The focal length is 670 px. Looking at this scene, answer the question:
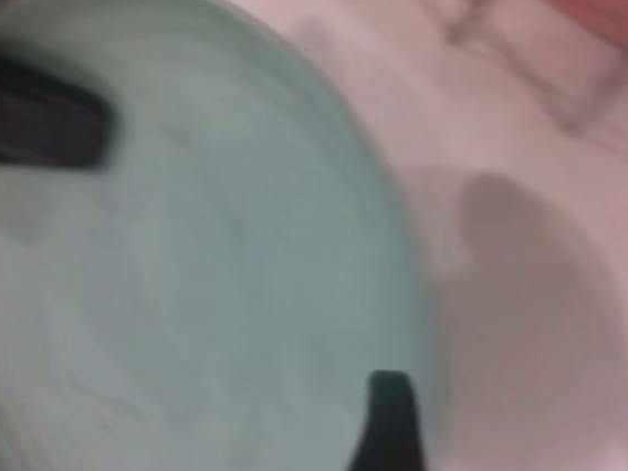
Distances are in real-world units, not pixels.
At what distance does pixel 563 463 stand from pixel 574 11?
19.2cm

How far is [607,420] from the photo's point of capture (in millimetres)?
258

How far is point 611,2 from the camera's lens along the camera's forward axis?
28.6 cm

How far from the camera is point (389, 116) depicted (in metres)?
0.35

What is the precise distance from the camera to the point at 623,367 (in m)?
0.26

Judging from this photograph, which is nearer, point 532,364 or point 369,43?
point 532,364

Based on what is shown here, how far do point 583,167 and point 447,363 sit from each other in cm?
10.2

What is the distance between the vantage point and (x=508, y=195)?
0.30 metres

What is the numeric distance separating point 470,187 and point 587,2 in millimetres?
91

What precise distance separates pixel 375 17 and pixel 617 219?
17.3 centimetres

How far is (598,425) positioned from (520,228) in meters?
0.09

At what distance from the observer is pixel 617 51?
0.29 m

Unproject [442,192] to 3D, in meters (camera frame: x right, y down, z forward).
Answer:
(0.061, -0.020, 0.323)

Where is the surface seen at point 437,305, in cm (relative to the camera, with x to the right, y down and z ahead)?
(5.7, 3.2, 31.0)

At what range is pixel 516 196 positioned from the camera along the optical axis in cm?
30.2

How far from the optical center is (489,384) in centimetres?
28.8

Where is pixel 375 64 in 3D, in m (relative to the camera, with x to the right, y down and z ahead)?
(0.033, -0.092, 0.365)

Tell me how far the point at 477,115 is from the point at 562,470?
0.16 m

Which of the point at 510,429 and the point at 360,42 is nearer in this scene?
the point at 510,429

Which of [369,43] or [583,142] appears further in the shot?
[369,43]

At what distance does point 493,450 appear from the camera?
11.02 inches
